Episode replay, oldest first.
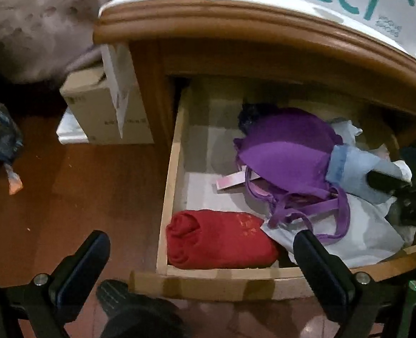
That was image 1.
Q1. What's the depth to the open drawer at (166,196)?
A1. 8.8 inches.

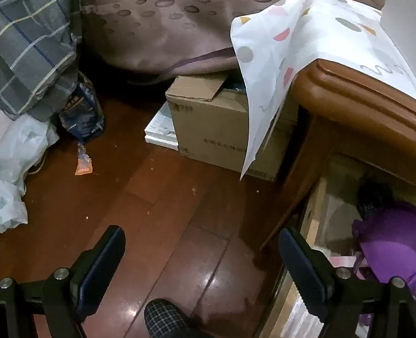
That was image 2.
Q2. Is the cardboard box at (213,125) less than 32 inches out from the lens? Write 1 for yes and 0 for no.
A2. 1

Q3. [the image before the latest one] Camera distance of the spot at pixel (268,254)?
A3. 8.8 inches.

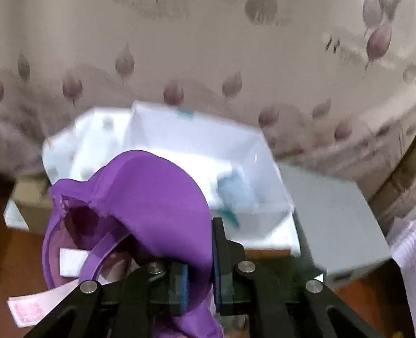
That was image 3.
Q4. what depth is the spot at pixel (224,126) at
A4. 19.1 inches.

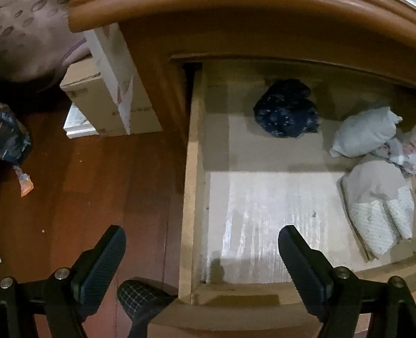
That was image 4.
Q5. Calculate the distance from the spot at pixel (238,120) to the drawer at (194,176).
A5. 5.2 inches.

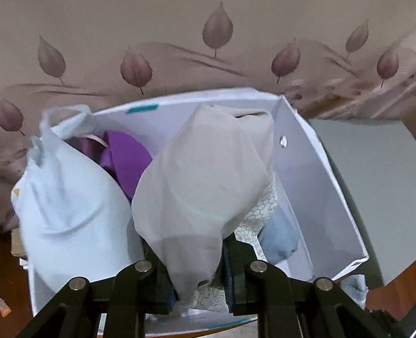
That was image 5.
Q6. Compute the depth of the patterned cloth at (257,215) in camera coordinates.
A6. 5.4 inches.

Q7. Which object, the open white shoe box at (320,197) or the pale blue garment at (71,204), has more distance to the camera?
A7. The open white shoe box.

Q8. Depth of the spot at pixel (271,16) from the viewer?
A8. 11.6 inches.

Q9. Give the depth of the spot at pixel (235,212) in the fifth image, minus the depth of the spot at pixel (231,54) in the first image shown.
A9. -3.8 inches.

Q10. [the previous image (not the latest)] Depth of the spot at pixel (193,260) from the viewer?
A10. 6.8 inches.

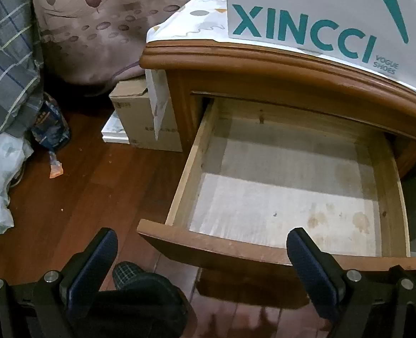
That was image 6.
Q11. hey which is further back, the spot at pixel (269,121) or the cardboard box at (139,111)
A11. The cardboard box at (139,111).

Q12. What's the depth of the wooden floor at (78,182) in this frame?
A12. 27.7 inches.

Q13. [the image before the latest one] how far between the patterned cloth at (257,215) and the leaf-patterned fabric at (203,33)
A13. 12.5 inches.

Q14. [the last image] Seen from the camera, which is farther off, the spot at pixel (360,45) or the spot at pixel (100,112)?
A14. The spot at pixel (100,112).

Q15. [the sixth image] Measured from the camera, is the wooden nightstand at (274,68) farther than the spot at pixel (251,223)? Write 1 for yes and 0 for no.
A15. 0

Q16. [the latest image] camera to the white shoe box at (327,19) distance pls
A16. 6.3 inches.

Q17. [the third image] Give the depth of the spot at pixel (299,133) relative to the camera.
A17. 27.4 inches.

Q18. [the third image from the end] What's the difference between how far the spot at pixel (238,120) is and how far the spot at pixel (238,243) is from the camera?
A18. 2.3 inches.

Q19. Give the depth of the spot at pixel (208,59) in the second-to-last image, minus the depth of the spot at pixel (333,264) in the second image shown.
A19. 5.4 inches.

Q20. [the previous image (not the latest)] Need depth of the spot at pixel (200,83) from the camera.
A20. 16.9 inches.

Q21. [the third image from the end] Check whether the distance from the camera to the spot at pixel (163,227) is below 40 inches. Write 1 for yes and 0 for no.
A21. 1

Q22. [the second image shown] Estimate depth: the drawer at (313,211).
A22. 8.8 inches.

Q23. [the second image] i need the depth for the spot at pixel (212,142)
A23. 22.8 inches.

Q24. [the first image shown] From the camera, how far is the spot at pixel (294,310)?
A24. 17.1 inches.

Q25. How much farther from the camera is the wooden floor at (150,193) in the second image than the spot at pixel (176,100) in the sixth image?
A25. 12.5 inches.

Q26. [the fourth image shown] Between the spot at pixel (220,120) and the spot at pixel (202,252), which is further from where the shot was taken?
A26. The spot at pixel (220,120).

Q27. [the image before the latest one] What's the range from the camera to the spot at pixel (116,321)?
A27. 1.9 inches.

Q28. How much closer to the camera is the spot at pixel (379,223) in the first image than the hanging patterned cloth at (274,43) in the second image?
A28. 6.3 inches.

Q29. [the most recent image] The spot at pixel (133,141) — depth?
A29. 29.5 inches.

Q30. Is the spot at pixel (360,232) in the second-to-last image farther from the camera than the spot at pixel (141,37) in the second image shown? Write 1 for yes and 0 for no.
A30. 0

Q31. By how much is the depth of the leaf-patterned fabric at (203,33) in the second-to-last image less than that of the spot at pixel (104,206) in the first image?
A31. 9.4 inches.

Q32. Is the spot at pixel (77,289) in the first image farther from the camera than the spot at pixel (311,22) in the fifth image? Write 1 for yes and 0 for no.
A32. 0

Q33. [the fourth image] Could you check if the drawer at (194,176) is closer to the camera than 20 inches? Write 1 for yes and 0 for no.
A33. 1

